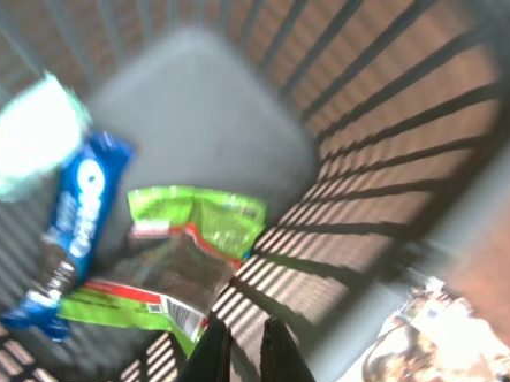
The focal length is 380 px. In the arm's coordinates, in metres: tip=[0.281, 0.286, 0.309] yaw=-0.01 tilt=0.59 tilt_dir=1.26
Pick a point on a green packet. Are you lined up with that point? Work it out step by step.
Green packet: pixel (189, 219)
Spot straight below the gripper: (187, 274)
Error right in the picture ~ 0.004 m
Error up in the picture ~ 0.049 m
Picture right, in the arm's axes = (cos(yaw), sin(yaw)) = (cos(-0.01), sin(-0.01)) = (1.000, -0.010)
Picture up, in the arm's axes = (-sin(yaw), cos(yaw)) = (0.010, 1.000)
Move = error right * picture right + error up * picture up = 0.004 * (1.000, -0.010) + 0.049 * (0.010, 1.000) = (0.004, 0.049) m
New position = tip + move = (0.281, 0.286) + (0.004, 0.049) = (0.285, 0.335) m
Distance to move = sqrt(0.004**2 + 0.049**2) = 0.049 m
Lined up (within 0.02 m)? 0.049 >= 0.02, so no
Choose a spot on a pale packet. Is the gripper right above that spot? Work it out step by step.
Pale packet: pixel (23, 137)
Spot straight below the gripper: (187, 274)
Error right in the picture ~ -0.138 m
Error up in the picture ~ 0.112 m
Picture right, in the arm's axes = (cos(yaw), sin(yaw)) = (cos(-0.01), sin(-0.01)) = (1.000, -0.010)
Picture up, in the arm's axes = (-sin(yaw), cos(yaw)) = (0.010, 1.000)
Move = error right * picture right + error up * picture up = -0.138 * (1.000, -0.010) + 0.112 * (0.010, 1.000) = (-0.137, 0.113) m
New position = tip + move = (0.281, 0.286) + (-0.137, 0.113) = (0.144, 0.399) m
Distance to move = sqrt((-0.137)**2 + 0.113**2) = 0.178 m
Lined up (within 0.02 m)? 0.178 >= 0.02, so no
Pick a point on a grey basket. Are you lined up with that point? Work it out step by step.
Grey basket: pixel (391, 127)
Spot straight below the gripper: (187, 274)
Error right in the picture ~ 0.156 m
Error up in the picture ~ 0.121 m
Picture right, in the arm's axes = (cos(yaw), sin(yaw)) = (cos(-0.01), sin(-0.01)) = (1.000, -0.010)
Picture up, in the arm's axes = (-sin(yaw), cos(yaw)) = (0.010, 1.000)
Move = error right * picture right + error up * picture up = 0.156 * (1.000, -0.010) + 0.121 * (0.010, 1.000) = (0.157, 0.119) m
New position = tip + move = (0.281, 0.286) + (0.157, 0.119) = (0.438, 0.405) m
Distance to move = sqrt(0.157**2 + 0.119**2) = 0.197 m
Lined up (within 0.02 m)? 0.197 >= 0.02, so no
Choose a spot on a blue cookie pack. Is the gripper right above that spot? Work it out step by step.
Blue cookie pack: pixel (75, 230)
Spot straight below the gripper: (187, 274)
Error right in the picture ~ -0.099 m
Error up in the picture ~ 0.036 m
Picture right, in the arm's axes = (cos(yaw), sin(yaw)) = (cos(-0.01), sin(-0.01)) = (1.000, -0.010)
Picture up, in the arm's axes = (-sin(yaw), cos(yaw)) = (0.010, 1.000)
Move = error right * picture right + error up * picture up = -0.099 * (1.000, -0.010) + 0.036 * (0.010, 1.000) = (-0.099, 0.037) m
New position = tip + move = (0.281, 0.286) + (-0.099, 0.037) = (0.182, 0.323) m
Distance to move = sqrt((-0.099)**2 + 0.037**2) = 0.106 m
Lined up (within 0.02 m)? 0.106 >= 0.02, so no
